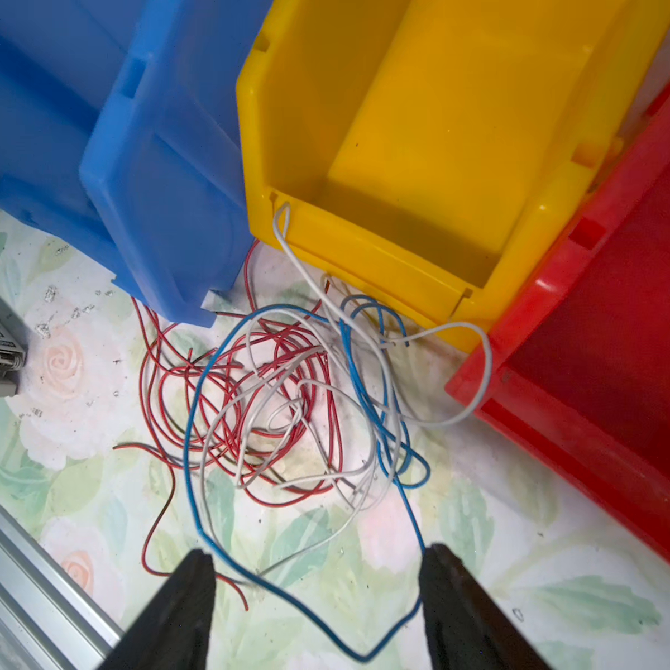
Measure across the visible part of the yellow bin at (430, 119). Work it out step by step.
True size ≈ 12.3 cm
Opposite edges: (243, 163), (601, 163)
Size in pixels = 601 - 243 = 358 px
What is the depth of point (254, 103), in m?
0.140
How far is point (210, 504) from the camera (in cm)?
22.1
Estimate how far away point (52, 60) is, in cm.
20.5
